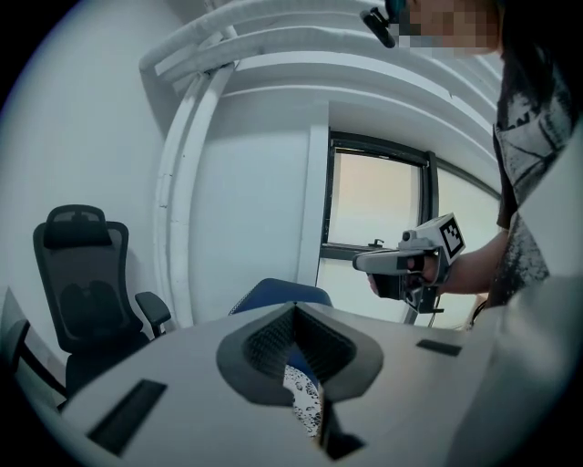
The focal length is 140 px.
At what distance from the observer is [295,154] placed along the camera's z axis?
0.65 m

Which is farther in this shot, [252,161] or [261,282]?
[252,161]

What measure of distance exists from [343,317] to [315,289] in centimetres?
45.7

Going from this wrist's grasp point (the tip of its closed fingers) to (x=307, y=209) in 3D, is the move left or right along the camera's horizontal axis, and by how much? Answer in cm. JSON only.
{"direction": "right", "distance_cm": 6.5}

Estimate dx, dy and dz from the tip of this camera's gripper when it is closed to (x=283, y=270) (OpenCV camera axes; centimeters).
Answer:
(-5.1, 13.4, 58.2)

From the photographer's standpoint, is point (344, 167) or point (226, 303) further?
point (344, 167)

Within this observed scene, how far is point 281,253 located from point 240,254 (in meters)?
0.23

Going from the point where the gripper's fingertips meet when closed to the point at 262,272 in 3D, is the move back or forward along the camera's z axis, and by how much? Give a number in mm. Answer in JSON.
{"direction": "forward", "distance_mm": 598}

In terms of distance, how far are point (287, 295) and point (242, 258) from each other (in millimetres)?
342

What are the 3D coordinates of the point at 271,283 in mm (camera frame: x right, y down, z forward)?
(-86, 202, 542)

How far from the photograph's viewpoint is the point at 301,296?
497 millimetres

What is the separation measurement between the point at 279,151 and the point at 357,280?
101.0 cm

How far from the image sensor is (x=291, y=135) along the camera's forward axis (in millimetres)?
641

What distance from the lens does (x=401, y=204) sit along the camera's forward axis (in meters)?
0.90

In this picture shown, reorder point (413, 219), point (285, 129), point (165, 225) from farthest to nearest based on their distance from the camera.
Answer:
1. point (413, 219)
2. point (285, 129)
3. point (165, 225)

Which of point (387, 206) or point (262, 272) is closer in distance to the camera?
point (262, 272)

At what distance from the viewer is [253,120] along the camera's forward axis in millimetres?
661

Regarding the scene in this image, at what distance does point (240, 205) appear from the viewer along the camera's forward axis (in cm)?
70.1

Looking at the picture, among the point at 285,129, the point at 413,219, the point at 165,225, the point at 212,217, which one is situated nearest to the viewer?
the point at 165,225

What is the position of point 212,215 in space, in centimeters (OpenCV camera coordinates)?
(-45.8, -10.5, 72.7)

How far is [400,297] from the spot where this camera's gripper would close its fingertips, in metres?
0.23

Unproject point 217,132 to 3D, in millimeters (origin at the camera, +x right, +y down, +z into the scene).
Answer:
(-475, -643, 693)

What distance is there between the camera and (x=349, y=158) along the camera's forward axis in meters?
0.93

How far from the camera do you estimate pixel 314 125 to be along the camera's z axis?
0.62 meters

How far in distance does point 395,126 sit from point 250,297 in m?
1.31

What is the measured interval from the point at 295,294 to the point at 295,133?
778mm

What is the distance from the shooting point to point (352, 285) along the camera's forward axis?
0.96 metres
